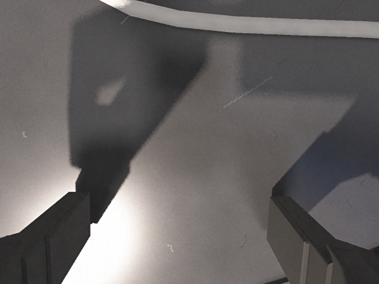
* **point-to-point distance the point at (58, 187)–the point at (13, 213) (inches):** 0.9
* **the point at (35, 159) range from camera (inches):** 5.4
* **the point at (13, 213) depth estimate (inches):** 5.6
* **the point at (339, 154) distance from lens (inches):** 5.4
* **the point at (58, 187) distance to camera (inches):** 5.5
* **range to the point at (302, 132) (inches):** 5.4
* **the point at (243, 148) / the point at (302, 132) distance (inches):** 1.0
